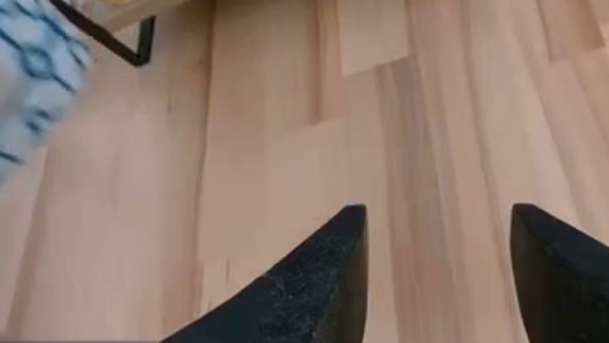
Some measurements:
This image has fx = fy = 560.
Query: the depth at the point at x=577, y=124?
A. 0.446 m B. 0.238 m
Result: B.
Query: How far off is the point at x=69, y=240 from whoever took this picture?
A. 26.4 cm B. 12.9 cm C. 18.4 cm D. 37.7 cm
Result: D.
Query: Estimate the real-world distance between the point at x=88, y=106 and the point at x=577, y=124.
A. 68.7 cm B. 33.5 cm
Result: B.
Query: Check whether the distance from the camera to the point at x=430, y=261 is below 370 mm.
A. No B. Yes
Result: B.
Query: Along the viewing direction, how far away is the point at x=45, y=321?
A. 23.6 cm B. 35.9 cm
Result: B.
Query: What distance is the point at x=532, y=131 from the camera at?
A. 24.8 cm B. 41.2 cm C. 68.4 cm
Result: A.
